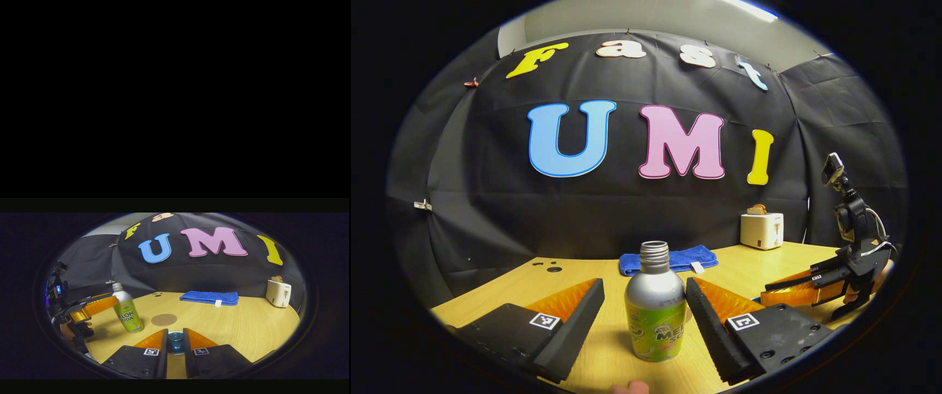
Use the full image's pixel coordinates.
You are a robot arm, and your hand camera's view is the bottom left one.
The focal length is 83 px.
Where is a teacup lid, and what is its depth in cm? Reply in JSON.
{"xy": [175, 338], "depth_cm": 11.6}
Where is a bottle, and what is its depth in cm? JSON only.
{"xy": [128, 312], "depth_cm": 19.2}
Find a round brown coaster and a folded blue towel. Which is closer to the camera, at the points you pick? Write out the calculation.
Round brown coaster: at (163, 319), depth ≈ 31.4 cm
Folded blue towel: at (209, 297), depth ≈ 43.6 cm
Depths: 31.4 < 43.6
Answer: round brown coaster
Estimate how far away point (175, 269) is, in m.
0.557
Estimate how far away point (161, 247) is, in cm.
46.4
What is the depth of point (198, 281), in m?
0.528
